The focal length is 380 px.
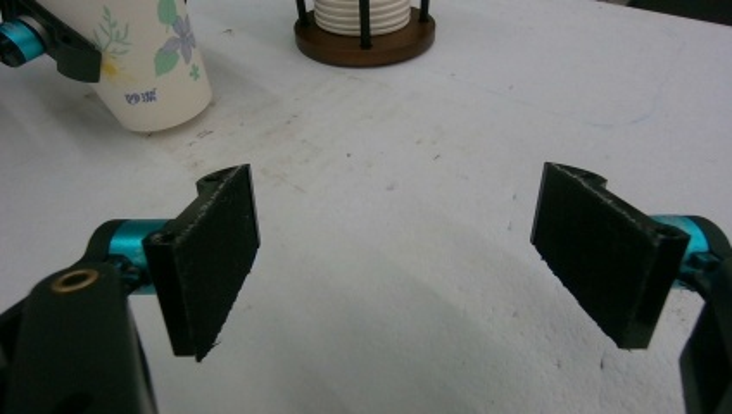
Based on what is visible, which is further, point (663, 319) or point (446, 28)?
point (446, 28)

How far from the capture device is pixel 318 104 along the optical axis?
0.223 meters

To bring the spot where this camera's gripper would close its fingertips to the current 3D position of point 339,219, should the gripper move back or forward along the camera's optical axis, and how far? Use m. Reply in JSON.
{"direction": "forward", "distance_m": 0.047}

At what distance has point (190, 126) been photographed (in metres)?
0.210

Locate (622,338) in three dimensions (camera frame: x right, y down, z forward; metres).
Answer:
(0.053, 0.028, 0.077)

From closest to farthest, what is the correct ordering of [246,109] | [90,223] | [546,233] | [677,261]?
1. [677,261]
2. [546,233]
3. [90,223]
4. [246,109]

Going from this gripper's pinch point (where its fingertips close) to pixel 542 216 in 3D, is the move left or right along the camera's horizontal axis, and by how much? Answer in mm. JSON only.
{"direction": "right", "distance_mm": 42}

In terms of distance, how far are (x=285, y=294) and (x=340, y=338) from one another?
27mm

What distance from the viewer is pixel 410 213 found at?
0.161 meters

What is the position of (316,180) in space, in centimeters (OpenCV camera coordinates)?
(-2.3, -1.2, 17.7)

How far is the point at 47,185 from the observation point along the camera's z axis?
179mm

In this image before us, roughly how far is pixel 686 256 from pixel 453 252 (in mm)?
78

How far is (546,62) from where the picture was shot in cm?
25.2

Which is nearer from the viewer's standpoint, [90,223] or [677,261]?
[677,261]

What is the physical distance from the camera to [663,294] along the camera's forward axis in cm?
7.2

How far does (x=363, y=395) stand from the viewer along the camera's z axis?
11.1 cm

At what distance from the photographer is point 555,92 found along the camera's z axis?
226mm

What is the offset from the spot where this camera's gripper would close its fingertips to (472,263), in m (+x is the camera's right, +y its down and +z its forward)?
(0.031, 0.015, 0.030)

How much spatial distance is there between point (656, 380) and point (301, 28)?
28.3cm

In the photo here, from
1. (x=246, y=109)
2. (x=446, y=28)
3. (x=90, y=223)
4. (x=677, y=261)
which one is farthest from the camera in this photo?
(x=446, y=28)

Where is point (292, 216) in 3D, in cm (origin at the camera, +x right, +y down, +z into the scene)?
(-3.1, 0.4, 16.1)

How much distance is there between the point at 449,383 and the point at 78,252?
0.495ft

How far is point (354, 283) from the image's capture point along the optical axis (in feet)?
0.450

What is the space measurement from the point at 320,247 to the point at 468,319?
6.2 cm

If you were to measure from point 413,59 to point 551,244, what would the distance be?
19.5 centimetres

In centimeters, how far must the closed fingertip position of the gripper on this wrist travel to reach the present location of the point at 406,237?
4.1

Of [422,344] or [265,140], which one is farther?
[265,140]
